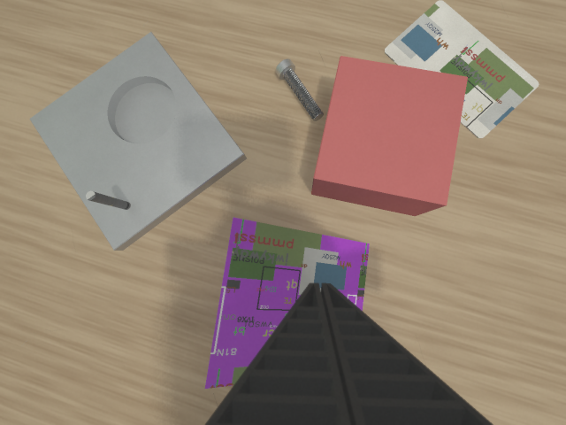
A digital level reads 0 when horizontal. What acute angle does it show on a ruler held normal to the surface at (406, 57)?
about 90 degrees
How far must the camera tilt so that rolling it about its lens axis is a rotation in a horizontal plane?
about 8 degrees
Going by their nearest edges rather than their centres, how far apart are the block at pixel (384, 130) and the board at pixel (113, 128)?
about 1.8 inches
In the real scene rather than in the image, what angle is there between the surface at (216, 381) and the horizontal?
about 36 degrees
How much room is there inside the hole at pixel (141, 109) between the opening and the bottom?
about 0.3 inches
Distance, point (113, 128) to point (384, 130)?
about 6.7 inches
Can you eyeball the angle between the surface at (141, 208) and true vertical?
about 90 degrees
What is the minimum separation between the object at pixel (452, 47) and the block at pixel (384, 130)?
about 0.3 inches
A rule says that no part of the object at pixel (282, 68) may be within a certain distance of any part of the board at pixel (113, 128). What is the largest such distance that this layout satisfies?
about 1.9 inches
